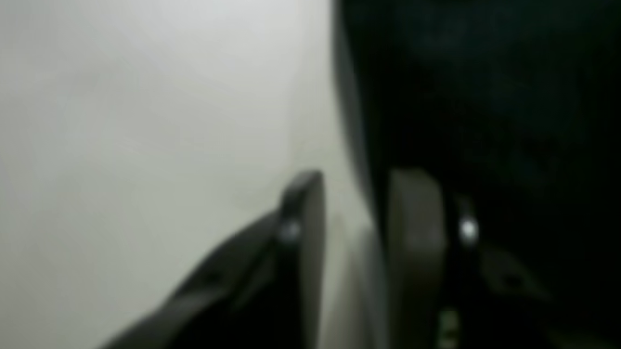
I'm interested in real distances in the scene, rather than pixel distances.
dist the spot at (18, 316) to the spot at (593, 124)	150 mm
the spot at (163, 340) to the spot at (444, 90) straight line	89 mm
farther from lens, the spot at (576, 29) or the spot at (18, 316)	the spot at (576, 29)
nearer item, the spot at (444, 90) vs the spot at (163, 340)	the spot at (163, 340)
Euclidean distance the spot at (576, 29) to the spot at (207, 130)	102 mm
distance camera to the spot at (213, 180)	120 mm
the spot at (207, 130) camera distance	121 mm
